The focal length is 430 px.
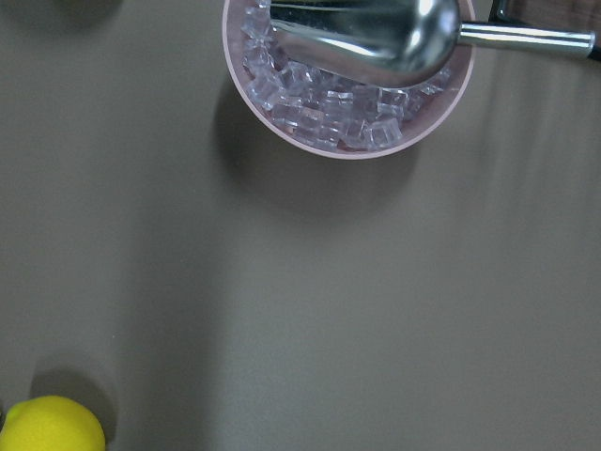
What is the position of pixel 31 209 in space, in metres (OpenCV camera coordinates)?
(-0.253, -0.013, 0.406)

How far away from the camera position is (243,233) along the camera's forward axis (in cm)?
42.0

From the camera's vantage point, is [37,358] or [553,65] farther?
[553,65]

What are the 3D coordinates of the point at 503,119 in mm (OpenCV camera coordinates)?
(205, -106, 440)

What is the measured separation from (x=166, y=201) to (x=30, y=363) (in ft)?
0.643

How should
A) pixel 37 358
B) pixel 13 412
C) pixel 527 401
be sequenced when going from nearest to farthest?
pixel 13 412
pixel 37 358
pixel 527 401

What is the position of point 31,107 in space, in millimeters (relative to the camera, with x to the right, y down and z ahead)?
(-255, -110, 408)

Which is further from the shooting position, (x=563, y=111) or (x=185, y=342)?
(x=563, y=111)

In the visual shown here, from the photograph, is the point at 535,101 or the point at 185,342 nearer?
the point at 185,342

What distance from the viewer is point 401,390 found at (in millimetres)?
428

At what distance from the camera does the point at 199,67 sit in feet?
1.377

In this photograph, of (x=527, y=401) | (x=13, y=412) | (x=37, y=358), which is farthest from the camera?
(x=527, y=401)

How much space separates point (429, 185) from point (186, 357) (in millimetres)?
290

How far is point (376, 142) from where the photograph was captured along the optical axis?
1.204ft

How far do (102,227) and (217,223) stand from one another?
107 mm

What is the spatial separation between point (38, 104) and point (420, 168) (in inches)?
14.65

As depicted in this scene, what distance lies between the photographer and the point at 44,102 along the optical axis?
0.409 m

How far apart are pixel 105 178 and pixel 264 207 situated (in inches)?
6.00

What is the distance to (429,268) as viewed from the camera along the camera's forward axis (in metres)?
0.432

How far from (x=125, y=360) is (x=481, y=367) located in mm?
348

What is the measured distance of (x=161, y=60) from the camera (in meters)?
0.417

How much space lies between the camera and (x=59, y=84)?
410mm

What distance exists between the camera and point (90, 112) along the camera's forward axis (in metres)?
0.412
